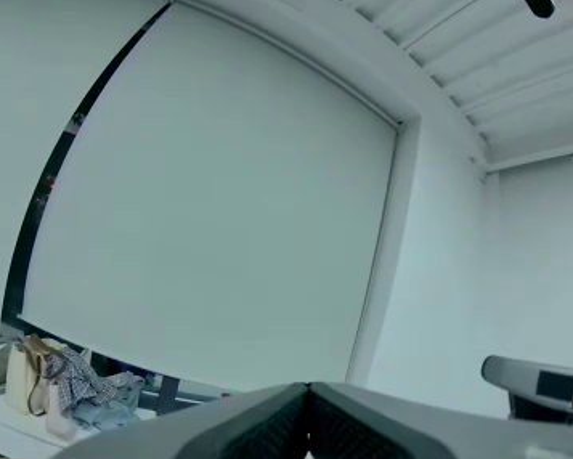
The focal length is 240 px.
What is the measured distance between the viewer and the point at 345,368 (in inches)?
46.51

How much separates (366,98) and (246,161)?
0.99 metres

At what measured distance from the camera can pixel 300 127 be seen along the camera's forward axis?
4.293ft

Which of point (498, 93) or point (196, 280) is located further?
point (498, 93)

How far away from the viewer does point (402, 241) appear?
1262 mm

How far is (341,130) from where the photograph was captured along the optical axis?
1.41 m

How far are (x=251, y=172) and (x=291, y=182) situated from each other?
0.21 metres

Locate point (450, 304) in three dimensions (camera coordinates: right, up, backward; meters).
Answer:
(1.090, -0.478, -1.364)

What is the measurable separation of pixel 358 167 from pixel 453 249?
0.86 metres

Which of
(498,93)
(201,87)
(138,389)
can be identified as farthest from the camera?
(498,93)

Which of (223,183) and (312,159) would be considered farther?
(312,159)

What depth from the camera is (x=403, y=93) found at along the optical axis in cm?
141.2

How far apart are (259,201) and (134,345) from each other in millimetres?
877

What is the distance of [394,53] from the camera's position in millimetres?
1363

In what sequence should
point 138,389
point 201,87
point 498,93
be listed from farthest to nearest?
point 498,93 > point 201,87 > point 138,389

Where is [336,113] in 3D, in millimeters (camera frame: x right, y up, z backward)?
(298, 723, -1421)

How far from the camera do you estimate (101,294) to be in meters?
0.89

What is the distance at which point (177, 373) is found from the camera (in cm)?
93.1

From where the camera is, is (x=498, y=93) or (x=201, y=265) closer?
(x=201, y=265)

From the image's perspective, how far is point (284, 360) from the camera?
108.6cm

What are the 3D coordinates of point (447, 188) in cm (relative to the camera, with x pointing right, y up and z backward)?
(110.8, 30.8, -149.5)

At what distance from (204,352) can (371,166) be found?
1.40 metres

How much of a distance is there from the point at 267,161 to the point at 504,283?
1.85 meters
